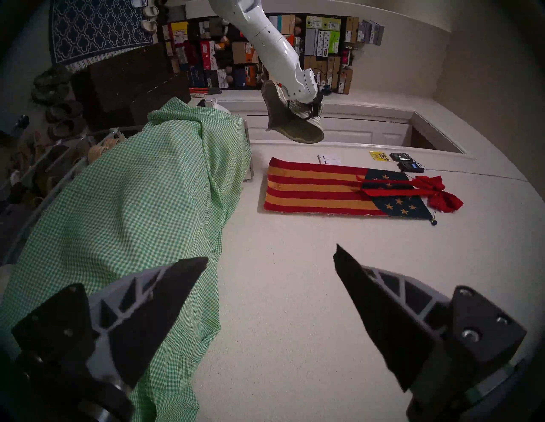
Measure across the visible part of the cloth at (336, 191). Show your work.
Real span ≈ 71.7 cm
Endpoints: (267, 183), (422, 201)
Span in pixels = √((422 - 267)² + (201 - 183)²) = 156 px
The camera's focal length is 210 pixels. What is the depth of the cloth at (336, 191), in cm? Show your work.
Depth = focal length × real span / span in pixels = 210 × 71.7 / 156 = 96.5 cm
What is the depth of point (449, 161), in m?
1.16
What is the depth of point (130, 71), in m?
1.20
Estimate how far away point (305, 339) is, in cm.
50.1
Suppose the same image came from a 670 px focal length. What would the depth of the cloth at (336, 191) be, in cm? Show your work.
Depth = focal length × real span / span in pixels = 670 × 71.7 / 156 = 307.9 cm
